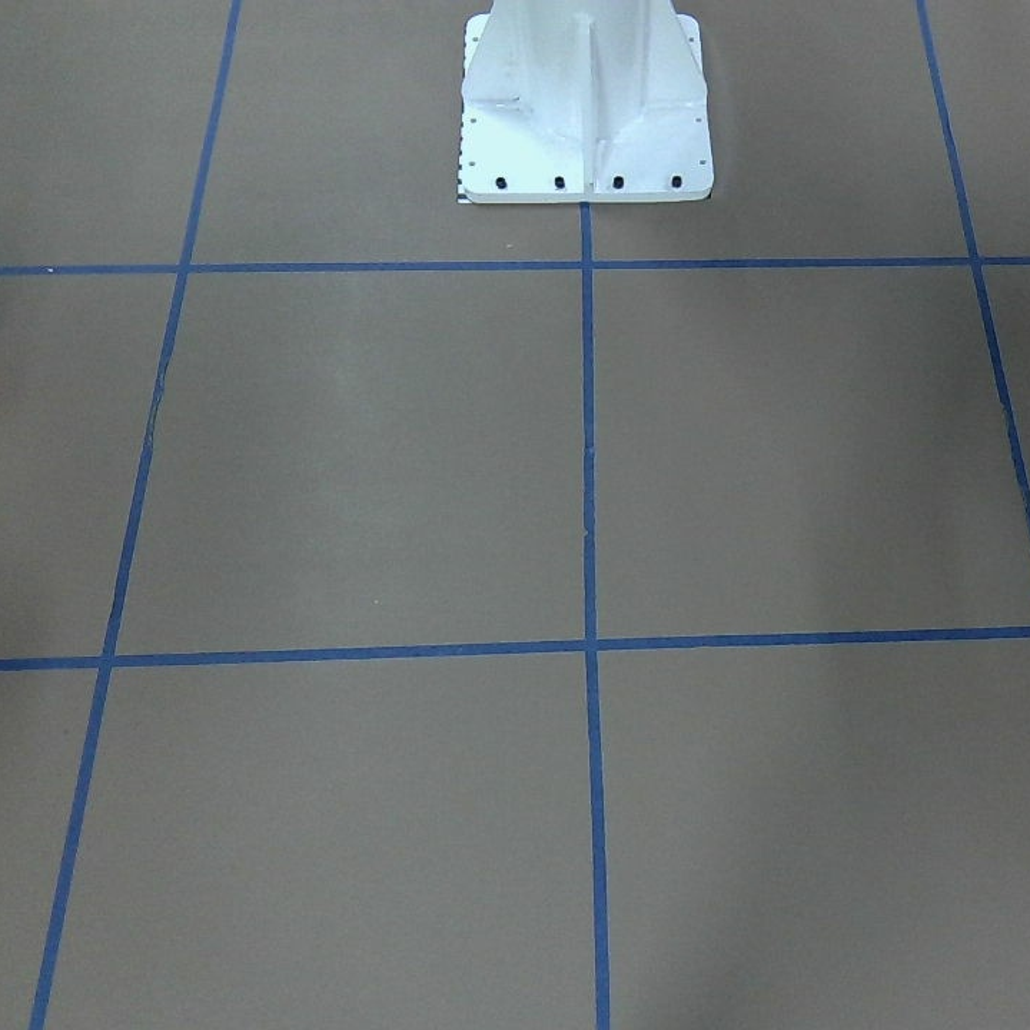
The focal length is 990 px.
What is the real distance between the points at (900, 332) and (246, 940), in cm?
77.7
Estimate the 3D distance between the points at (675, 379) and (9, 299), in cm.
64.5
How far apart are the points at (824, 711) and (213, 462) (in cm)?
58.0
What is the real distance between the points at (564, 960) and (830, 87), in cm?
93.9
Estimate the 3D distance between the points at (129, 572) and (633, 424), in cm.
45.5
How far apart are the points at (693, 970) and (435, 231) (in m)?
0.733
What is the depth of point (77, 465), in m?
0.883
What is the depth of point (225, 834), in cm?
75.5
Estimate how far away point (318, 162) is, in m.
1.028
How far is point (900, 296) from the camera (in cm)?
100.3
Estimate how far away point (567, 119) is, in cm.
101.9
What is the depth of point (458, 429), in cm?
91.7
